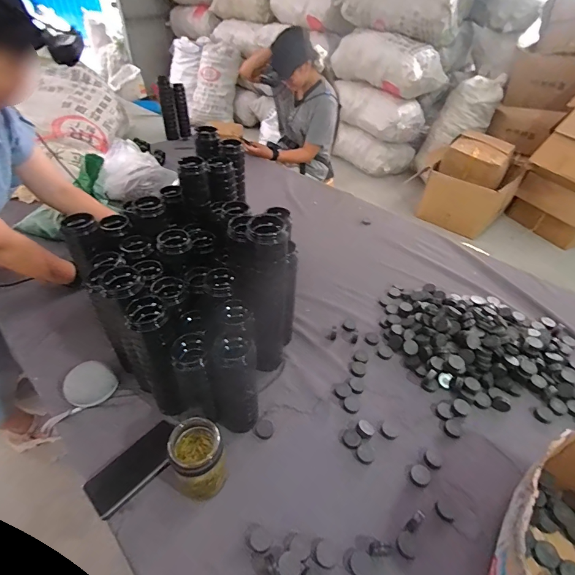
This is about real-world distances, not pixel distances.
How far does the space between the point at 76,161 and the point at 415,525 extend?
4.985 feet

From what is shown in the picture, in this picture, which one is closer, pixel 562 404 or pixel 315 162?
pixel 562 404

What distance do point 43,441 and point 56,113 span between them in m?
1.28

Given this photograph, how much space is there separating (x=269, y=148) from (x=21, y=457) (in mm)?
1578

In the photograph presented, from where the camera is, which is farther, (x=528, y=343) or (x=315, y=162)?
(x=315, y=162)

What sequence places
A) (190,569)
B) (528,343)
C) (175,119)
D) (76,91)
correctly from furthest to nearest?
(175,119)
(76,91)
(528,343)
(190,569)

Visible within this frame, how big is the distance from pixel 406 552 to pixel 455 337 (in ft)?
1.50

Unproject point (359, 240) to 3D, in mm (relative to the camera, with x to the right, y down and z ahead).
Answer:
(290, -189, 1383)

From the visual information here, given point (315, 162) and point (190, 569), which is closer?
point (190, 569)

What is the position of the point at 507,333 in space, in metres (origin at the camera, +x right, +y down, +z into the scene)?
(0.511, 0.106, 0.798)

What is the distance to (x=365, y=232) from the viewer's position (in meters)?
1.37

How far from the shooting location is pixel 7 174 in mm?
793

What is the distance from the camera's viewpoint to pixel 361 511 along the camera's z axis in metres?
0.56

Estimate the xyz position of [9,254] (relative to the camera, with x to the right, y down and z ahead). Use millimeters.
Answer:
(-585, -69, 723)

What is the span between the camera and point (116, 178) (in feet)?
3.92

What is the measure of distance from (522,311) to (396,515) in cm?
69.8

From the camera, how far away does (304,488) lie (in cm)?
58.1

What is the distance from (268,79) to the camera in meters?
1.57

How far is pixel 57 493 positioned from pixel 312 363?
44.04 inches

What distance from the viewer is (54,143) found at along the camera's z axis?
1292 mm

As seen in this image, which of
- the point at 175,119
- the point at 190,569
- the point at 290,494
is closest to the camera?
the point at 190,569

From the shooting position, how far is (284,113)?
182.2 cm

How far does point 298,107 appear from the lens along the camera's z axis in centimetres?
165.4
